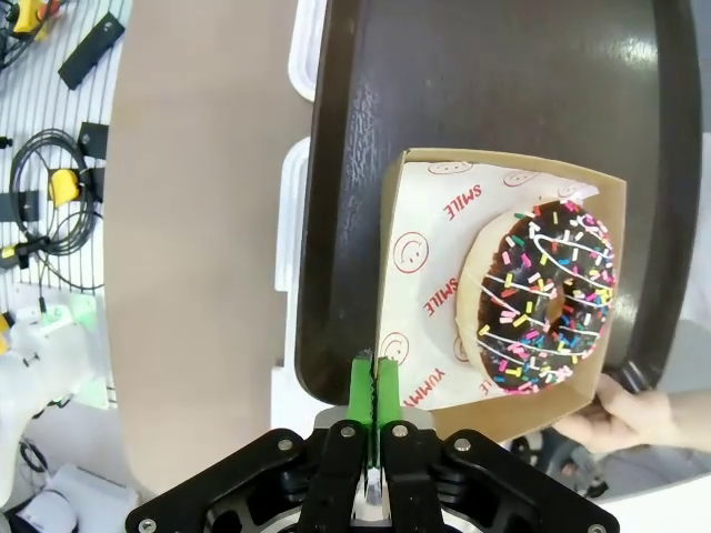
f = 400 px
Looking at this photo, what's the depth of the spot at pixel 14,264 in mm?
573mm
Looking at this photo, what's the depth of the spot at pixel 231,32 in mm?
414mm
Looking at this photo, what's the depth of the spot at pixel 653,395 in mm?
253mm
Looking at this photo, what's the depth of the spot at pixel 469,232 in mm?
203mm
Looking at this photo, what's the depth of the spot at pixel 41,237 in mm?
567mm
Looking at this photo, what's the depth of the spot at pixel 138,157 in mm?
443mm
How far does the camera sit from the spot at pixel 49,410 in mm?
1486mm
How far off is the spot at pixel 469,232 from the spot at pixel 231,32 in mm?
407mm
